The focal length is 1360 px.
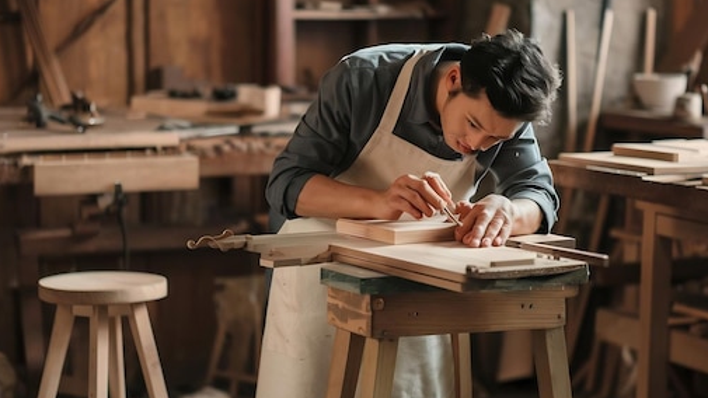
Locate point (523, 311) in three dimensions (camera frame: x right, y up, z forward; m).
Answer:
(0.38, -0.25, 3.07)

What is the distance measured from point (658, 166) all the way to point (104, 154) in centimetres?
198

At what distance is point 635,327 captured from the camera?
5.02m

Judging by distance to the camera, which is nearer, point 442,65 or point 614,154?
point 442,65

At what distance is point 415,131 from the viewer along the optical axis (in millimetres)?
3414

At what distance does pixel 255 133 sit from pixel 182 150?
323 millimetres

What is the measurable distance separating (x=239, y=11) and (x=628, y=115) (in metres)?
1.77

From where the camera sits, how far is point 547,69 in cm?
305

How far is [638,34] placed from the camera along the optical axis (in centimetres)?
592

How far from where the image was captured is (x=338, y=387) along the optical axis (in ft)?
10.4

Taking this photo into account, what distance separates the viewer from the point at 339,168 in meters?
3.53

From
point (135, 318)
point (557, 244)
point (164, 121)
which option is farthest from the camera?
point (164, 121)

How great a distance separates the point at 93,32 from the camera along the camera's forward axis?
19.1 ft

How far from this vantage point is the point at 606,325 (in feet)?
17.0

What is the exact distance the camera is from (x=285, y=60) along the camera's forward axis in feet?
19.4

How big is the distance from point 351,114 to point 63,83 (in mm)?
2541

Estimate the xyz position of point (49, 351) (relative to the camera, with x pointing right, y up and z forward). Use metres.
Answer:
(-0.94, -0.47, 4.22)

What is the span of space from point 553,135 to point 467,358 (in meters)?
2.43

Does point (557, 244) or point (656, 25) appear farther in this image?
point (656, 25)

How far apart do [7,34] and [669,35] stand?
2844 millimetres

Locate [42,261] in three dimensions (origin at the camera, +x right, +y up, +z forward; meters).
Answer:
(-1.29, -0.26, 5.68)

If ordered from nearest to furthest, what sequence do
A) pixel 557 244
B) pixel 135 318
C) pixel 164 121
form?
1. pixel 557 244
2. pixel 135 318
3. pixel 164 121

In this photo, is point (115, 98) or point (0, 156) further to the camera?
point (115, 98)
